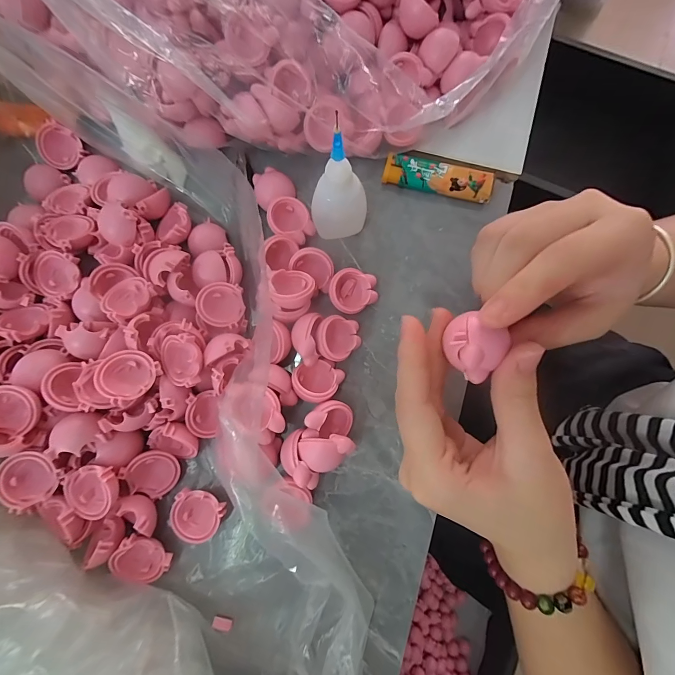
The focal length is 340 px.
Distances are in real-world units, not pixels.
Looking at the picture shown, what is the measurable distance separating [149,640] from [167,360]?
0.476 ft

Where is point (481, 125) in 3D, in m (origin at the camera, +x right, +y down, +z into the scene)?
(0.108, -0.159, 0.253)

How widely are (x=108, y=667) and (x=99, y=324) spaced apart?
0.175 metres

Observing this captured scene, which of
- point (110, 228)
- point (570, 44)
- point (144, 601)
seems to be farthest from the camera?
point (570, 44)

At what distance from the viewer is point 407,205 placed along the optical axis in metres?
0.250

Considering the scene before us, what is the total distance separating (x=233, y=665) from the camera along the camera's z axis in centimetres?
19.4

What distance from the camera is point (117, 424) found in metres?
0.192

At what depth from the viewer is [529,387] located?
0.149m

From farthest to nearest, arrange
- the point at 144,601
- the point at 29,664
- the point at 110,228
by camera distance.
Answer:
the point at 110,228, the point at 144,601, the point at 29,664

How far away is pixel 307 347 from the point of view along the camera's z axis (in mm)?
205

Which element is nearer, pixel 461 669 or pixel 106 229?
pixel 106 229

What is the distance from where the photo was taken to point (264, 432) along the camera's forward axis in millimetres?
189

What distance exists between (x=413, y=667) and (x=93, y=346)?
101.7cm

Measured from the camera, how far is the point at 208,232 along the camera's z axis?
23.7cm

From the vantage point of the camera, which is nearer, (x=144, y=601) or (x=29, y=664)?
(x=29, y=664)

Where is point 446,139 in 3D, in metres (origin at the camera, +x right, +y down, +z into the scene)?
(0.082, -0.148, 0.251)

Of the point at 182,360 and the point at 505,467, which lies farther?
the point at 182,360

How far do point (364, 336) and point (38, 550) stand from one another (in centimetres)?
22.0

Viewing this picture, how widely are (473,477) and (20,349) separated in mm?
274

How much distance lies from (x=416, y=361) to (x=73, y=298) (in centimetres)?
22.6

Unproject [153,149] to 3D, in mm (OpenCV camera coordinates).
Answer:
(-128, -130, 233)

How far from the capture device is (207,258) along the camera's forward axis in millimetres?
222

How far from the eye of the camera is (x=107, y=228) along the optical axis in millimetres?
219
